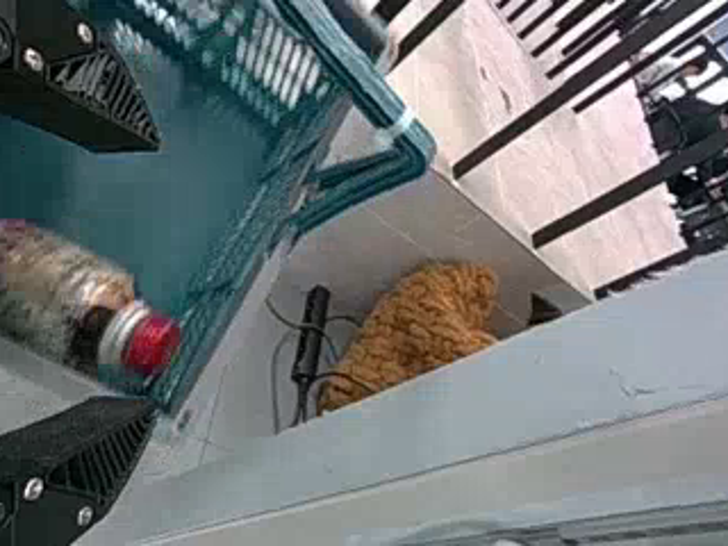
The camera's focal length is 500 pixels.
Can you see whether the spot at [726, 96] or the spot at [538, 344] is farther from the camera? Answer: The spot at [726, 96]
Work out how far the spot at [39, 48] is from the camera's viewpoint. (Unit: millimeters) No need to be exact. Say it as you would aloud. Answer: One hundred seventeen millimetres
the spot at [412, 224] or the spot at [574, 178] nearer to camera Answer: The spot at [412, 224]
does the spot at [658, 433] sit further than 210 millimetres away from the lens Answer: No
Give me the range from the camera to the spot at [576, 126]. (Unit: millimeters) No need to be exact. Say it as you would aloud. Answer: Two thousand one hundred one millimetres
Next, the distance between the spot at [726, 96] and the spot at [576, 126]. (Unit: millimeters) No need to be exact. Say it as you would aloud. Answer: Two thousand eight hundred ninety-two millimetres
